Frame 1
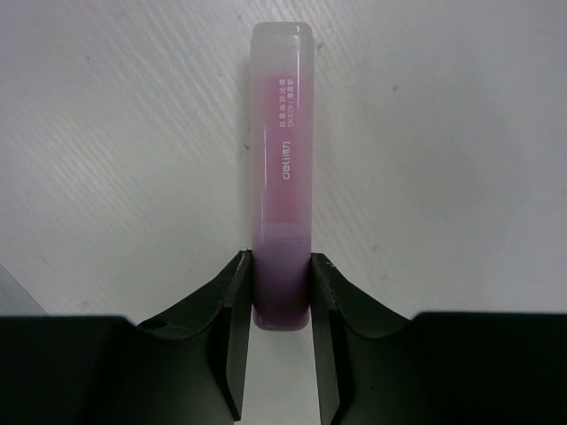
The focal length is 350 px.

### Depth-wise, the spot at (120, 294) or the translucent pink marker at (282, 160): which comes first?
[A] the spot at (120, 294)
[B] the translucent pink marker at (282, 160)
B

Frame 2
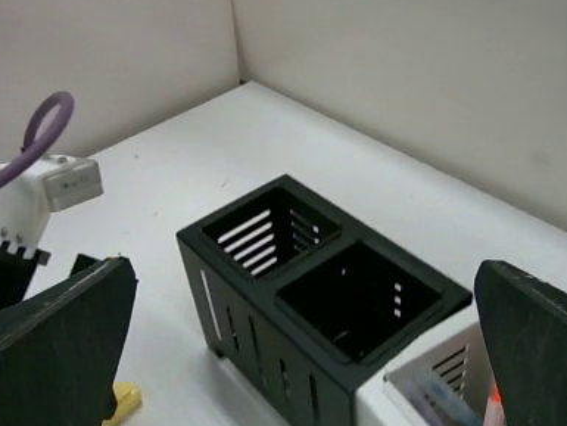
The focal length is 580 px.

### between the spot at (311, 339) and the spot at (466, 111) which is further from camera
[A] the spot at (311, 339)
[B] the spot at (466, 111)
B

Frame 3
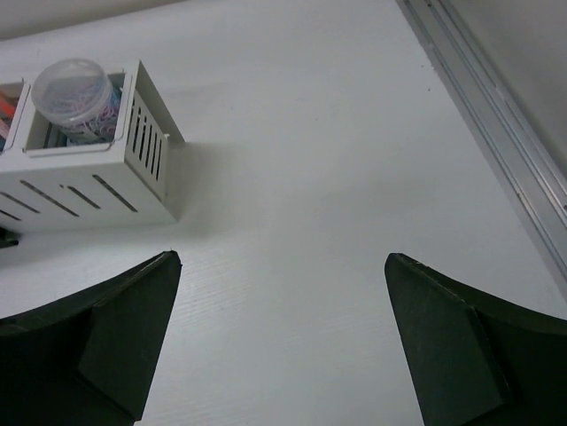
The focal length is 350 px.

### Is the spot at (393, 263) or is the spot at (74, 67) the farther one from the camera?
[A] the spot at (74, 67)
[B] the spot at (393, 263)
A

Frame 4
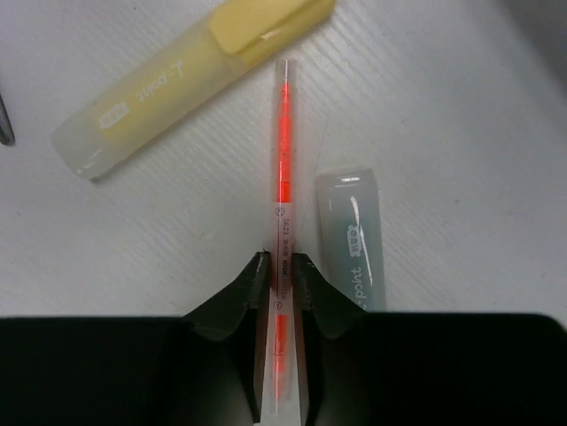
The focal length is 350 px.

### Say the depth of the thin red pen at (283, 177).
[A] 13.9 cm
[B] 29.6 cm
A

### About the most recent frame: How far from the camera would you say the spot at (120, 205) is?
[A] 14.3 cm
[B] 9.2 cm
A

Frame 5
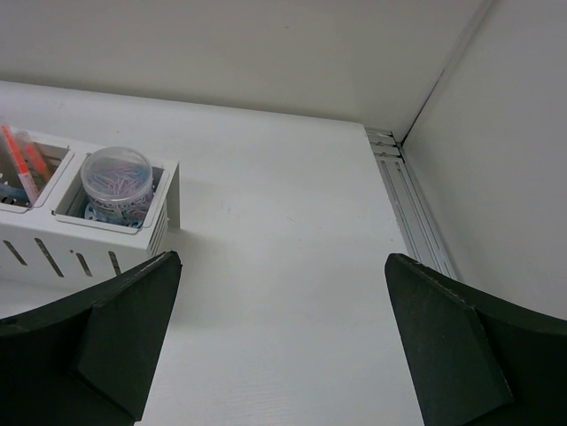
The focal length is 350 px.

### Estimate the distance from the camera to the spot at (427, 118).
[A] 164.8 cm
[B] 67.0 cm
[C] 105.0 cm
B

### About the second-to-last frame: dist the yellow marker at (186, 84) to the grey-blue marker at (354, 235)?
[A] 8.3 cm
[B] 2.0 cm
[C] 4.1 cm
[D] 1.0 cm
A

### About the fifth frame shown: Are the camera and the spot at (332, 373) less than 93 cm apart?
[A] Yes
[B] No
A

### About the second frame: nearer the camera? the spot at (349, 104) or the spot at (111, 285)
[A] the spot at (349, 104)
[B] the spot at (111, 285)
B

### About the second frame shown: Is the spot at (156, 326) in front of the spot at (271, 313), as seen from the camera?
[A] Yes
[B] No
B

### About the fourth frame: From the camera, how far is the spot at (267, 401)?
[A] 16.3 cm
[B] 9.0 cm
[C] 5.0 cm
A

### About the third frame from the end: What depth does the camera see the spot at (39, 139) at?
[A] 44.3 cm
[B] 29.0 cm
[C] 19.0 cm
B

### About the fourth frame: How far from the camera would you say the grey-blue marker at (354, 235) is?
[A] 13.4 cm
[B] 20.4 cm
A

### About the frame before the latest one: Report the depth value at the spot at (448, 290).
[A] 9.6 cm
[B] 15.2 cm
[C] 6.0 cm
B

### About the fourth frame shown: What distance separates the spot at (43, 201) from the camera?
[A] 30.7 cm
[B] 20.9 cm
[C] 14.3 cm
C

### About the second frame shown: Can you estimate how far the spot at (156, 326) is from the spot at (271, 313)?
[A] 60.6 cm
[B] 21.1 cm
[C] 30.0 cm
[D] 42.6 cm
B

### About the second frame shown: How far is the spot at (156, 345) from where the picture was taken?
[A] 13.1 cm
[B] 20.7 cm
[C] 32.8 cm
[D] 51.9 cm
D

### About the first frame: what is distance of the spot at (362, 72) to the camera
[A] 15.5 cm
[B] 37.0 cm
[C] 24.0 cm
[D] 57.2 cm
A

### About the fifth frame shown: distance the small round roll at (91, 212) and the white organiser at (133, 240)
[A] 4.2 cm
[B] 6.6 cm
B

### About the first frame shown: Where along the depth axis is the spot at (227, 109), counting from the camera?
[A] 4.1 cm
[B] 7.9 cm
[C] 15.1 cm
C

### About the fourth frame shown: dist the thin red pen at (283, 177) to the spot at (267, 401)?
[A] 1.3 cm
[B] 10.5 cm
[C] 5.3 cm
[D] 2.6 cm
B

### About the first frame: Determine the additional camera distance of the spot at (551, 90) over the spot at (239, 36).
2.4 cm.

